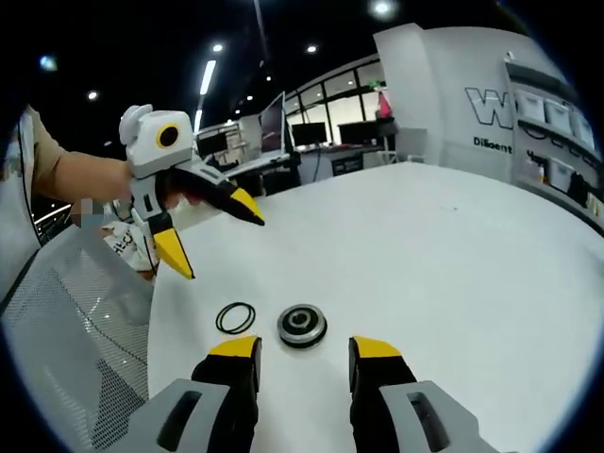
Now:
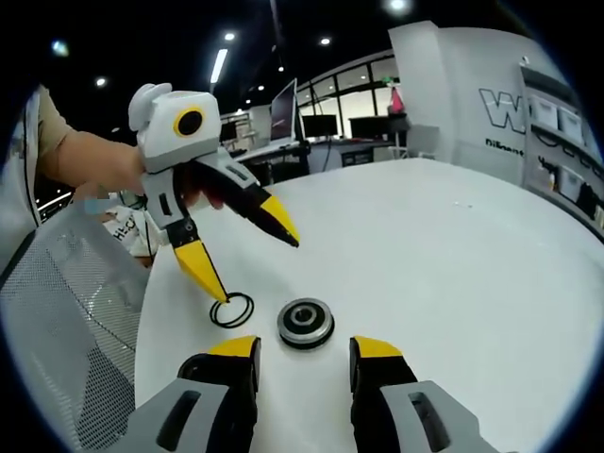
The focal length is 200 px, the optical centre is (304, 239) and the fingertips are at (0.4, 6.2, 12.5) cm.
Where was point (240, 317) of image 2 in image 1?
[243, 324]
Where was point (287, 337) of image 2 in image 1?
[286, 338]
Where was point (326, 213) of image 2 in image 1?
[317, 223]
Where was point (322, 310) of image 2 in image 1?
[315, 313]
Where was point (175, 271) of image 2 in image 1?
[177, 281]
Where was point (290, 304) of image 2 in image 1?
[288, 309]
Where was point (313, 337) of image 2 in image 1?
[309, 337]
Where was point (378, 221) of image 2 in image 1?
[367, 228]
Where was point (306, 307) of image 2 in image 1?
[302, 311]
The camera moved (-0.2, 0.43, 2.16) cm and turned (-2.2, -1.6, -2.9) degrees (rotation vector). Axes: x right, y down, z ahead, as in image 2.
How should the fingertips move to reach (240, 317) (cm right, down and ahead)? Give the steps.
Match in image 1: (243, 324)
Lens distortion: small
Corrected for the turn = (243, 324) rotated by (2.2, 1.6, 2.9) degrees = (246, 311)
Shift in x = 246 − 240 = 6 px, too small to triangulate
Depth ≈ 16.8 cm
Right of the camera ≈ -5.9 cm
Down from the camera ≈ 7.2 cm
Offset = (right, down, depth) − fingertips = (-5.9, 7.2, 16.8) − (0.4, 6.2, 12.5) = (-6.3, 1.0, 4.3) cm
If I closed now, would that point be between the fingertips? no
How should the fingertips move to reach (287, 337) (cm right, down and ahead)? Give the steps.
Match in image 1: (286, 338)
Lens distortion: small
Corrected for the turn = (286, 338) rotated by (2.2, 1.6, 2.9) degrees = (287, 328)
Shift in y = 328 − 337 = -9 px, too small to triangulate
Depth ≈ 13.2 cm
Right of the camera ≈ -1.2 cm
Down from the camera ≈ 7.1 cm
Offset = (right, down, depth) − fingertips = (-1.2, 7.1, 13.2) − (0.4, 6.2, 12.5) = (-1.6, 0.9, 0.7) cm
If I closed now, would that point be between the fingertips? maybe
